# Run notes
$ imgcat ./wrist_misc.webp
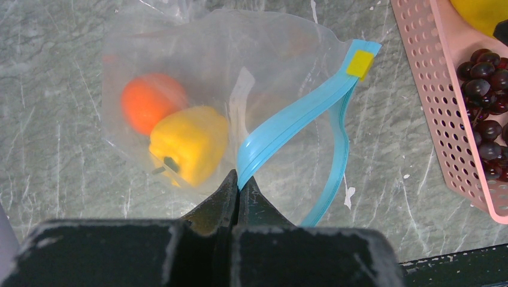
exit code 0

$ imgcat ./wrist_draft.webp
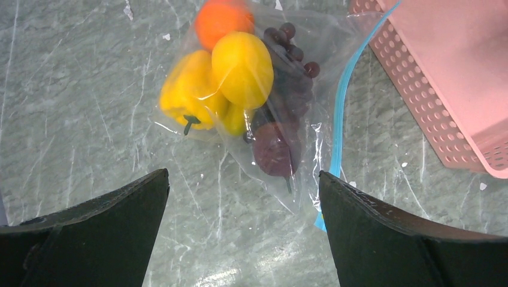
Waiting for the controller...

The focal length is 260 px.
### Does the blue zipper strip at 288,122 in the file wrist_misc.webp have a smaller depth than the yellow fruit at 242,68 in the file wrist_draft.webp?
yep

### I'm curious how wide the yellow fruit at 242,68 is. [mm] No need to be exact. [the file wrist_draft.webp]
65 mm

